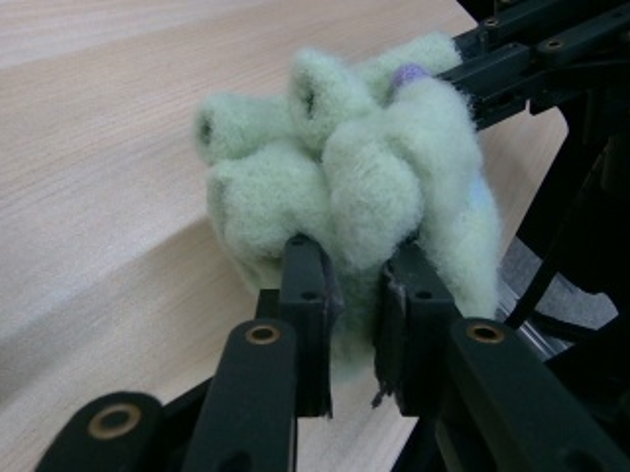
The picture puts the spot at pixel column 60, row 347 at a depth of 115 mm.
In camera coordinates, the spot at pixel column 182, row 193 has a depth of 155 mm.
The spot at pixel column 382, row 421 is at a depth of 153 mm.
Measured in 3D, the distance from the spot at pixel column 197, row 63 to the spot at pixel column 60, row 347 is 131 mm.
